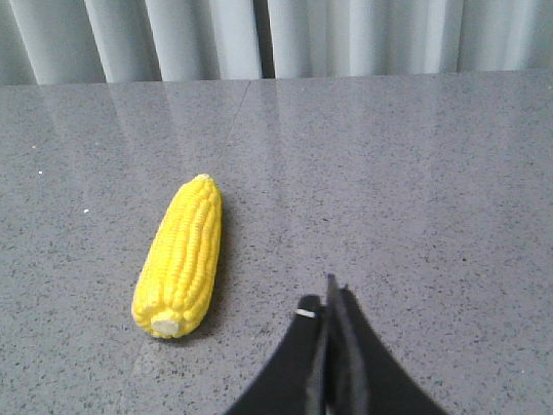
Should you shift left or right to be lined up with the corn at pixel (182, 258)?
left
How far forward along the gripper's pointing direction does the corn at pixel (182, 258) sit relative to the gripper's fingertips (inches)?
8.5
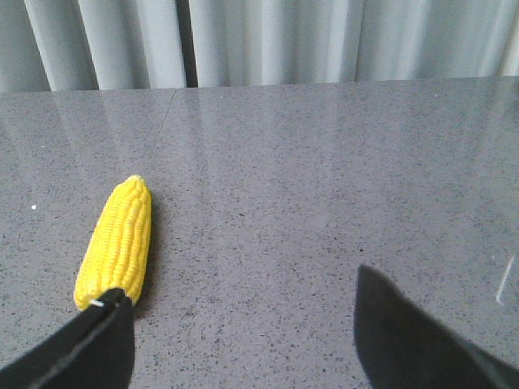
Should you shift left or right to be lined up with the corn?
left
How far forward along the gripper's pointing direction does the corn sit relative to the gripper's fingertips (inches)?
8.6
